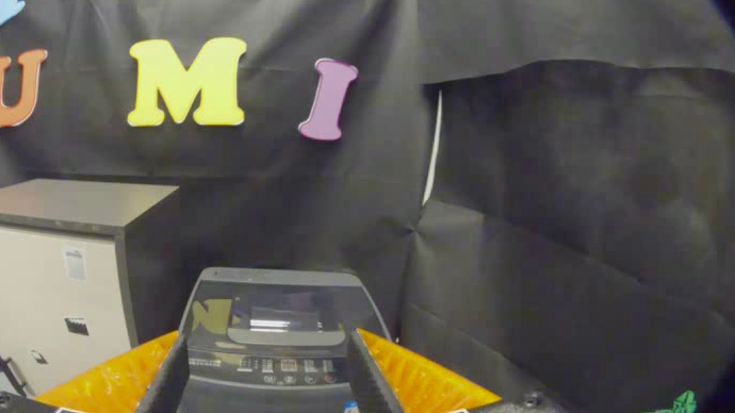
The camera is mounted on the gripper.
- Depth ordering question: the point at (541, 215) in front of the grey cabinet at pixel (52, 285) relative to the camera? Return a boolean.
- False
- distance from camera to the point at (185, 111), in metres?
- Roughly 0.73 m from the viewpoint.
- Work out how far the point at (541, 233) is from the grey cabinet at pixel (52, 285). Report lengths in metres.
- My estimate is 0.91 m.
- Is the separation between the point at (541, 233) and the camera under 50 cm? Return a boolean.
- False
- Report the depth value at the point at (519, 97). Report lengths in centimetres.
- 72 cm or so.
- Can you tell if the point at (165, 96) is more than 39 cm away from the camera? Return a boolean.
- True
